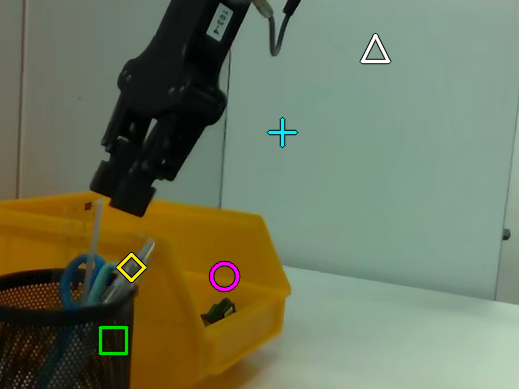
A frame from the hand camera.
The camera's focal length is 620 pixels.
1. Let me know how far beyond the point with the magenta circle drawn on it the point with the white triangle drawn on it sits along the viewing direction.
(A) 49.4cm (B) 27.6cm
B
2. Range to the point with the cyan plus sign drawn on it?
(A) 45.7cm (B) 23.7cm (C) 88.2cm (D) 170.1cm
C
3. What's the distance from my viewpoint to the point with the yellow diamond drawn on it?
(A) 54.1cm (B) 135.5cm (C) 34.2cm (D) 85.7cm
C
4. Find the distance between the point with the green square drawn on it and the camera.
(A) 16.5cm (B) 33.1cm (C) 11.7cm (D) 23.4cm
B
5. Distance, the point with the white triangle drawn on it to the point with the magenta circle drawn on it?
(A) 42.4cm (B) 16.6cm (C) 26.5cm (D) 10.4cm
A
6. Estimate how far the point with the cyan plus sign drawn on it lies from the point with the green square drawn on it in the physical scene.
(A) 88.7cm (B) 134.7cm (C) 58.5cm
C
